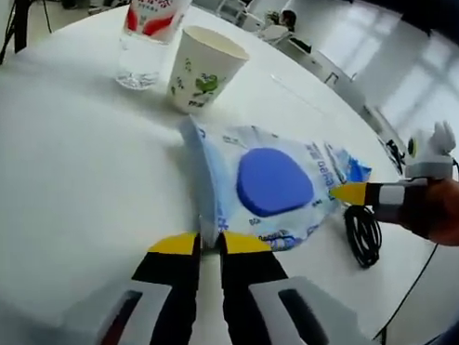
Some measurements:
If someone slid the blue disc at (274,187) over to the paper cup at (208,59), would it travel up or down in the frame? Up.
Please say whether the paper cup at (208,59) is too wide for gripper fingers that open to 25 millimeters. Yes.
